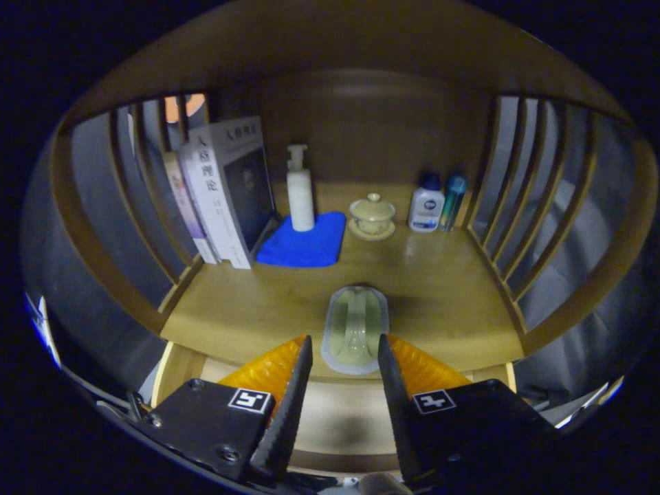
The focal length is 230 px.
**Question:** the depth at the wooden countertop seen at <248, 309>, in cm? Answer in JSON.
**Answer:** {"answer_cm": 30.0}

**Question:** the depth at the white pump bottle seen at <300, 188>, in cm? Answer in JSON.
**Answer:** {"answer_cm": 38.8}

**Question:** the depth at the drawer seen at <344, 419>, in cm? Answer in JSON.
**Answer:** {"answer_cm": 24.1}

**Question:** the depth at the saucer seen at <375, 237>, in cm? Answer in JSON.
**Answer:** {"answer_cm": 40.6}

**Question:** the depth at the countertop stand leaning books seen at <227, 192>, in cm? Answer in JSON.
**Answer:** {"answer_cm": 28.3}

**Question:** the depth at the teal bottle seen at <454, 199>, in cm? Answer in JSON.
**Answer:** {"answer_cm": 38.0}

